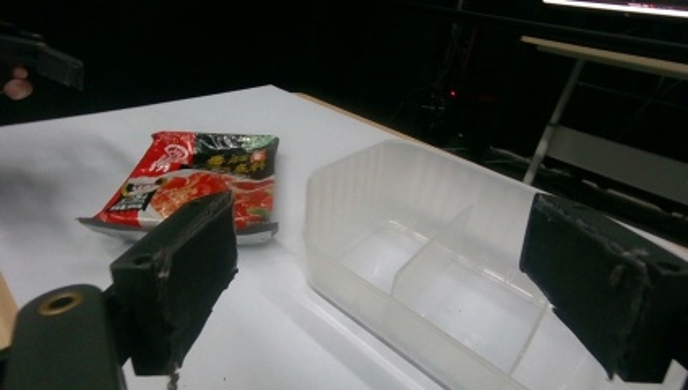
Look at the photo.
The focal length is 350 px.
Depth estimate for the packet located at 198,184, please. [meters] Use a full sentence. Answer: The packet located at 198,184 has a depth from the camera of 0.329 metres.
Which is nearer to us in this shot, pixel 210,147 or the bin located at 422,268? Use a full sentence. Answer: Of pixel 210,147 and the bin located at 422,268, the lower depth value goes to the bin located at 422,268.
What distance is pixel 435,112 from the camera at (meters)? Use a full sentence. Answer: The distance from the camera to pixel 435,112 comes out to 2.024 metres.
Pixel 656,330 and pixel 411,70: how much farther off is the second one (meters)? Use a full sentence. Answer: From the camera, pixel 411,70 is more distant than pixel 656,330 by 1.619 metres.
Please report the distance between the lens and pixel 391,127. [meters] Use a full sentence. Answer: The depth of pixel 391,127 is 1.861 metres.
